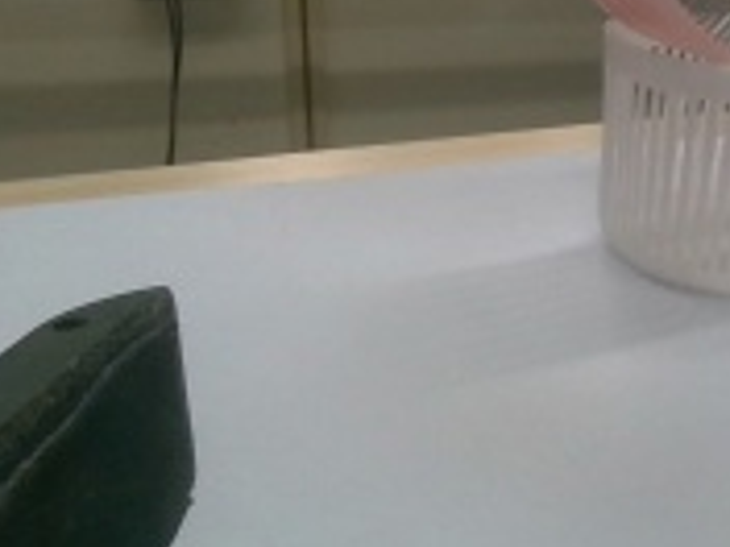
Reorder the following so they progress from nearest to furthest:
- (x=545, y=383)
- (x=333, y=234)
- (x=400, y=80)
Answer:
(x=545, y=383) < (x=333, y=234) < (x=400, y=80)

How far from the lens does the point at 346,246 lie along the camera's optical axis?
391mm

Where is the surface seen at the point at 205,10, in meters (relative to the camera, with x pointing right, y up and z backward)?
(-0.244, 0.415, -1.471)

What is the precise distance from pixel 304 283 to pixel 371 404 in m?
0.085

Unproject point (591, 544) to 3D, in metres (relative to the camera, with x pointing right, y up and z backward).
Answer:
(0.059, -0.071, -0.230)

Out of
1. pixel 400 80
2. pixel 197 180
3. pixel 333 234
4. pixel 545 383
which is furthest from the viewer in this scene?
pixel 400 80

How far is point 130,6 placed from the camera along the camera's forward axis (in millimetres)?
1432

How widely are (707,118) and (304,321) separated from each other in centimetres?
16.3

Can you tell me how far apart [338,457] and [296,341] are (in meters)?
0.065

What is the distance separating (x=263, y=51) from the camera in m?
1.531

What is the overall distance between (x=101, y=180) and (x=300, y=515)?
1.079 feet

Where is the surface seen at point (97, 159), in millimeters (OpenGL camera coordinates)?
(-416, 182, -1520)

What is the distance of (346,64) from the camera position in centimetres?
160.3

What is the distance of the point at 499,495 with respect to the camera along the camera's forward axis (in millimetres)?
249

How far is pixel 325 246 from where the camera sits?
391 millimetres

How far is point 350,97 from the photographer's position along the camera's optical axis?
162.9 centimetres

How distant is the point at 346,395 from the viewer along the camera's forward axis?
0.963ft

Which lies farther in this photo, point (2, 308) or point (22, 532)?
point (2, 308)

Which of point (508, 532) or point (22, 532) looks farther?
point (508, 532)

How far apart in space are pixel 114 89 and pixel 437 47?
0.553 m

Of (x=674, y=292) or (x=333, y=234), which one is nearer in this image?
(x=674, y=292)

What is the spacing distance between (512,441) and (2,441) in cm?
21.6

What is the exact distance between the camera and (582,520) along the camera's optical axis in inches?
9.39
